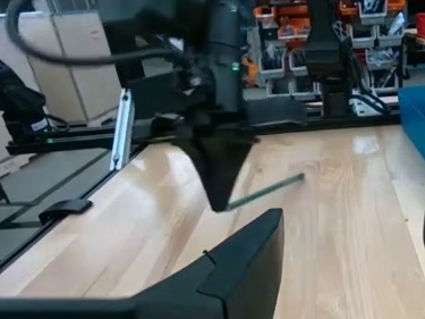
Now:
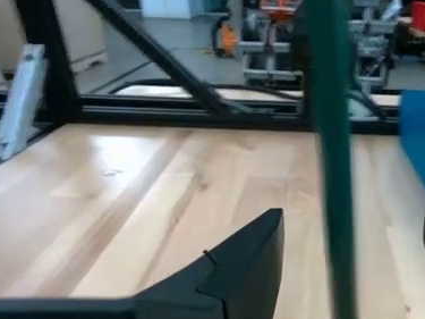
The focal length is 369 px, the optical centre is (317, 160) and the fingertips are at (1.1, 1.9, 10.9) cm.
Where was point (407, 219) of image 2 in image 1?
[410, 177]
